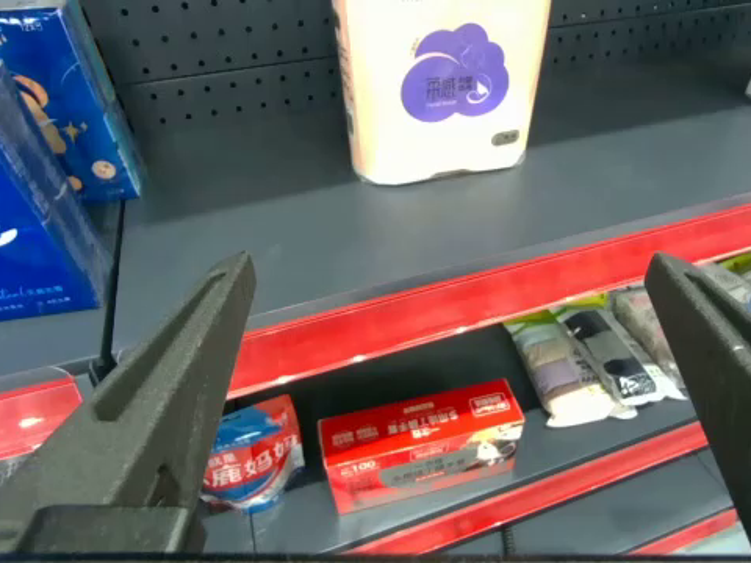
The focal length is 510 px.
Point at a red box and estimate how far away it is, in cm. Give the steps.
Location: (413, 446)
Endpoints: (326, 467), (522, 424)
Size in the image = √((522 − 326)² + (467 − 424)²) = 201 px
Actual size ≈ 22.9 cm
Distance from the camera = focal length × actual size ÷ size in the image = 510 × 22.9 ÷ 201 = 58.1 cm
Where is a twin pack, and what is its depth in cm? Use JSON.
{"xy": [11, 252], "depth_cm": 28.9}
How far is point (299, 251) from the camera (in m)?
0.368
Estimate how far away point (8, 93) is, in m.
0.267
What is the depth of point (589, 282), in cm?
38.2
